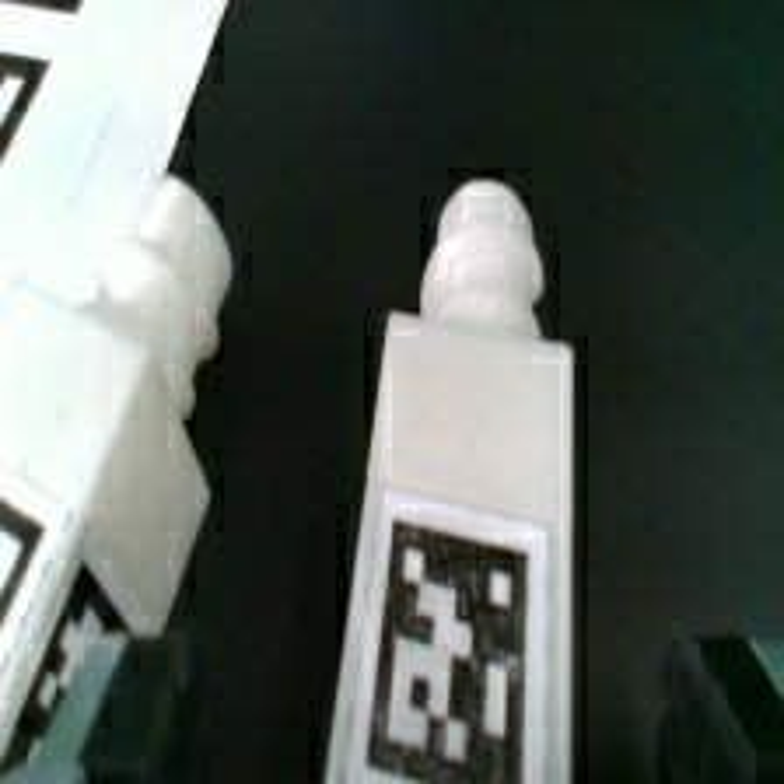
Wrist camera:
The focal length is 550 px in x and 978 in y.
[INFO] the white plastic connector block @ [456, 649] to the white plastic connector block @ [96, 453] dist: 6.0 centimetres
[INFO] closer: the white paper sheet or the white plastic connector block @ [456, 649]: The white plastic connector block
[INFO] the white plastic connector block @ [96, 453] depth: 8.9 centimetres
